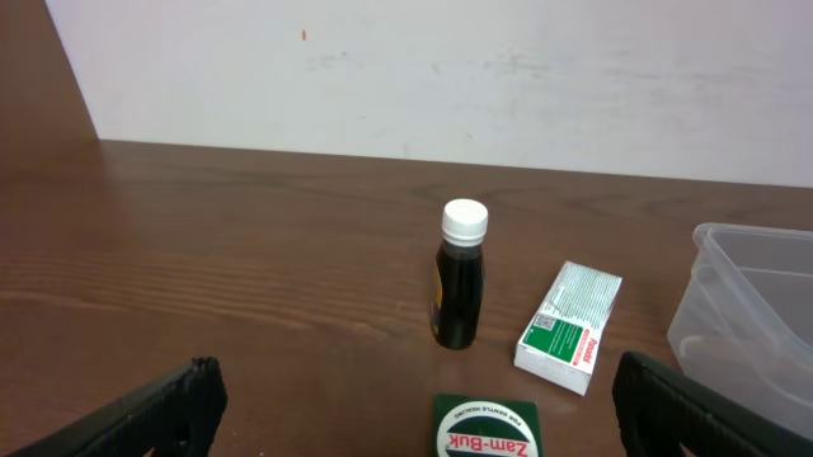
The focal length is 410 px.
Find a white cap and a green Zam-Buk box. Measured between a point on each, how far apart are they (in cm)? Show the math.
White cap: at (464, 211), depth ≈ 26.9 cm
Green Zam-Buk box: at (484, 427), depth ≈ 23.6 cm
Offset across the image ≈ 12.6 cm
Depth offset = 26.9 - 23.6 = 3.3 cm
Straight-line distance = √(offset across the image² + depth offset²) = √(12.6² + 3.3²) = 13.0 cm
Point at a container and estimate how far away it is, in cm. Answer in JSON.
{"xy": [741, 330], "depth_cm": 25.8}
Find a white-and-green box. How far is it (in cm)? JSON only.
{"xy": [557, 347], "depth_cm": 28.4}
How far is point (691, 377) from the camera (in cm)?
29.9
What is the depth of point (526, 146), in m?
0.590
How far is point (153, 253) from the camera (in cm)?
40.6
